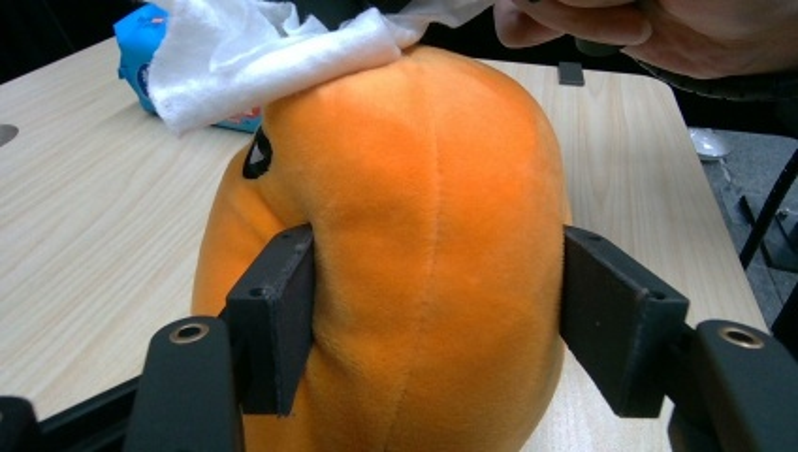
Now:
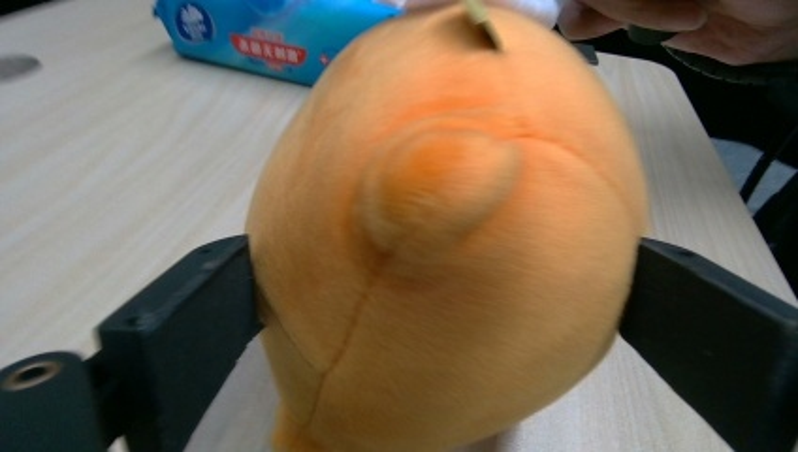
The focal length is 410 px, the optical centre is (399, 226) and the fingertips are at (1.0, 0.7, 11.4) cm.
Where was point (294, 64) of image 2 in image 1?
[251, 117]
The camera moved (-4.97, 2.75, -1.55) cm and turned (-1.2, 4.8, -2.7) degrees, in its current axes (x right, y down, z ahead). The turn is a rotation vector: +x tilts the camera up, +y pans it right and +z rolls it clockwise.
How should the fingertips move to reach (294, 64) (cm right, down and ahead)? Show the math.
Match in image 1: (251, 117)
Lens distortion: small
Corrected for the turn = (251, 117) rotated by (1.2, -4.8, 2.7) degrees = (216, 96)
Disparity in x = 216 − 294 = -78 px
Pixels from centre = 216 − 399 = -183 px
Depth = (focal length × move right − pixels from centre × move ahead) ÷ disparity = (410 × (-4.97) − (-183) × (-1.55)) ÷ (-78) = (-2037.7 − 283.65) ÷ (-78) = -2321.35 ÷ (-78) = 29.8 cm
Right of the camera = (x − centre x) × depth ÷ focal length = (294 − 399) × 29.8 ÷ 410 = -7.6 cm
Down from the camera = (y − centre y) × depth ÷ focal length = (64 − 226) × 29.8 ÷ 410 = -11.8 cm
Offset = (right, down, depth) − fingertips = (-7.6, -11.8, 29.8) − (1.0, 0.7, 11.4) = (-8.6, -12.5, 18.4) cm
Between the fingers? no
